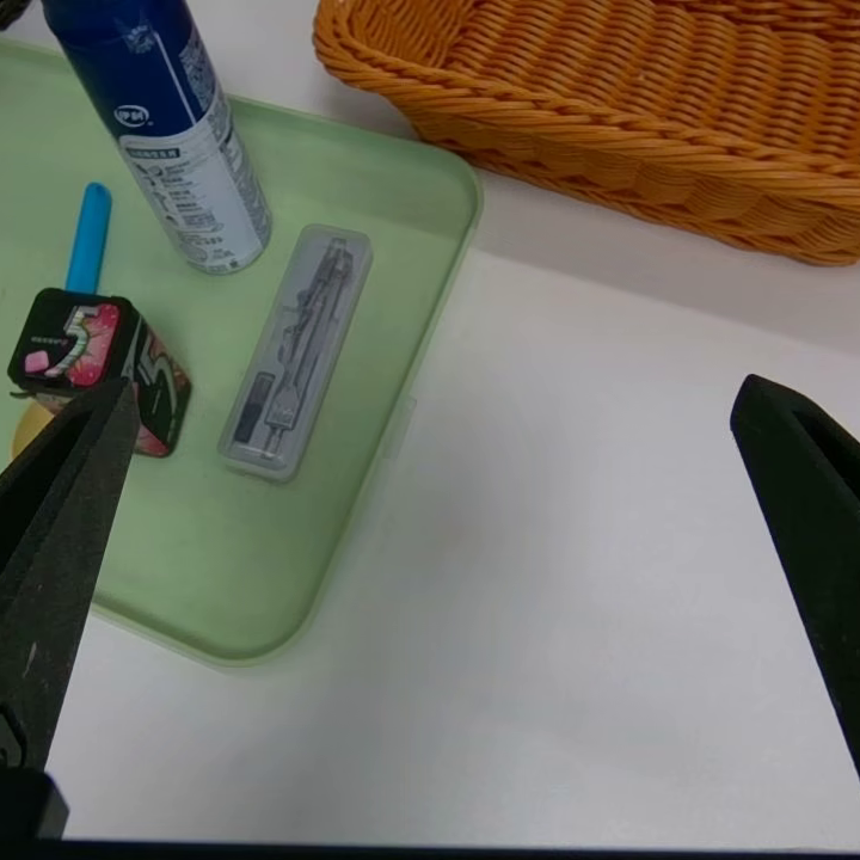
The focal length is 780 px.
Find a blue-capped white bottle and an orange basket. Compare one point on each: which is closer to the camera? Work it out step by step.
Blue-capped white bottle: at (134, 49), depth ≈ 25.6 cm
Orange basket: at (818, 129), depth ≈ 37.1 cm
Depths: 25.6 < 37.1
Closer: blue-capped white bottle
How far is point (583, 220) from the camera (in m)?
0.380
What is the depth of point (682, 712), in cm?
29.9
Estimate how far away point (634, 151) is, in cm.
29.3
